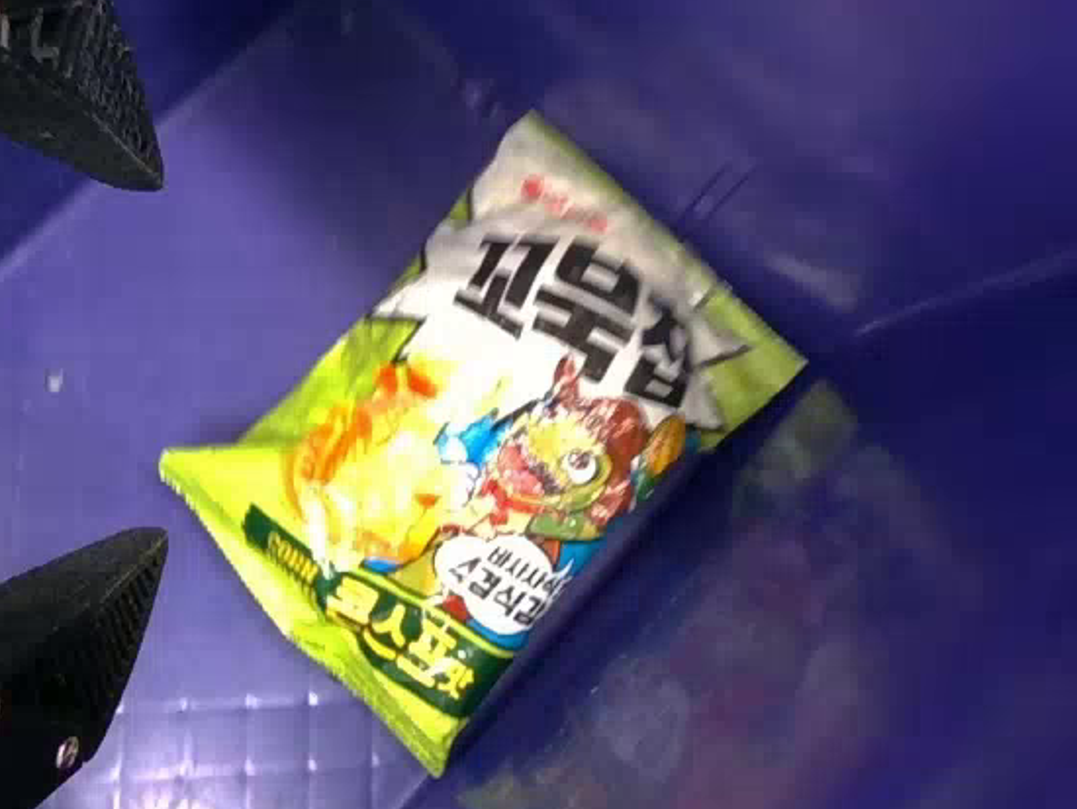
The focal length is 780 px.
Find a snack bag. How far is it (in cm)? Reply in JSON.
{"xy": [418, 502], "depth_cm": 29.5}
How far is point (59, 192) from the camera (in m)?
0.352
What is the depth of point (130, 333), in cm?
35.1
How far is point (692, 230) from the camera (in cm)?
34.3
